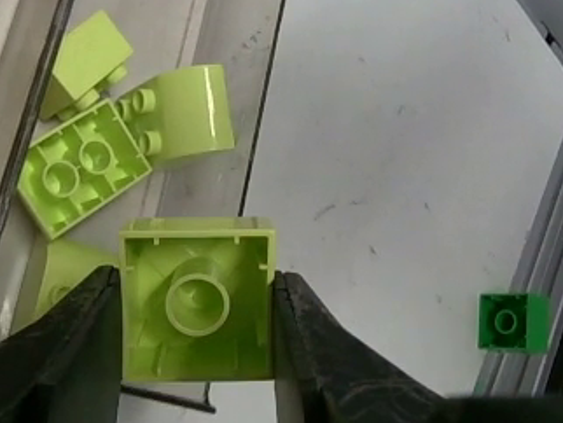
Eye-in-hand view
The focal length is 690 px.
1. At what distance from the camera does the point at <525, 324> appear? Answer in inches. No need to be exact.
Estimated at 15 inches.
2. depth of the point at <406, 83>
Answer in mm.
Somewhere near 392 millimetres.
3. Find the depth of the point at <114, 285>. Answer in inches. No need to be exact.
Somewhere near 5 inches.
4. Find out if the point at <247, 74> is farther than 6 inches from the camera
Yes.
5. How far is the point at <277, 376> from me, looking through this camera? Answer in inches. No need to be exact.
The depth is 5 inches.
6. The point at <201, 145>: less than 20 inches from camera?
Yes.
